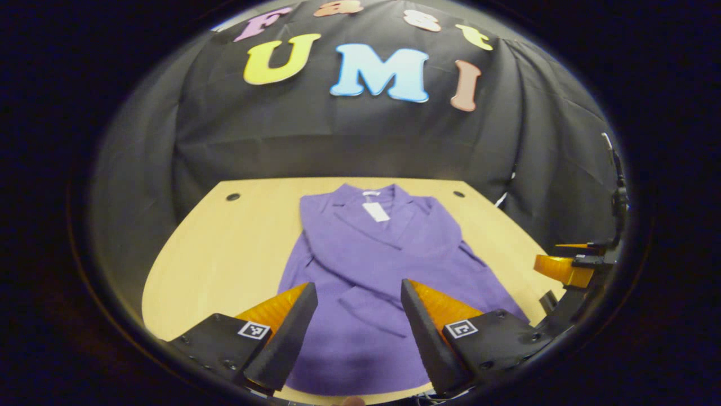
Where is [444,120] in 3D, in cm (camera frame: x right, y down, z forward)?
(38.2, -44.1, 67.3)

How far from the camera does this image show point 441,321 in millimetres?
71

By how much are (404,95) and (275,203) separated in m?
0.68

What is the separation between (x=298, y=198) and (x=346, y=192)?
0.16 metres

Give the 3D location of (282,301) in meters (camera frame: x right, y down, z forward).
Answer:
(-0.052, 0.073, 0.097)

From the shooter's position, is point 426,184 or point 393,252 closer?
point 393,252

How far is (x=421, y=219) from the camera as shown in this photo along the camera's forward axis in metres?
0.51

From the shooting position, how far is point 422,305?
9.4cm

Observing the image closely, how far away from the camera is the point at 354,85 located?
1.870 feet

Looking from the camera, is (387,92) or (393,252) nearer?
(393,252)

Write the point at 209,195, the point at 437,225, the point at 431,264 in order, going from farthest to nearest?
the point at 209,195 → the point at 437,225 → the point at 431,264

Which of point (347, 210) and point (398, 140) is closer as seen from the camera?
point (347, 210)

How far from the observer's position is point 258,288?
26.1cm

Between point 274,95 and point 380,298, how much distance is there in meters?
0.88

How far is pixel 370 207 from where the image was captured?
0.55 metres

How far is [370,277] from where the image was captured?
0.934 feet

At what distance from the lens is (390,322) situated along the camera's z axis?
0.22 metres

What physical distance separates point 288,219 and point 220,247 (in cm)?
21.3

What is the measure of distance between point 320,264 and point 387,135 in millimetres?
624

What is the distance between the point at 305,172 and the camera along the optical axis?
766mm

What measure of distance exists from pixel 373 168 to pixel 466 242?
52.3 centimetres

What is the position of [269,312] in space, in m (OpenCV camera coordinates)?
(-0.055, 0.073, 0.080)

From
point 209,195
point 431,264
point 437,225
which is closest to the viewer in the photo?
point 431,264
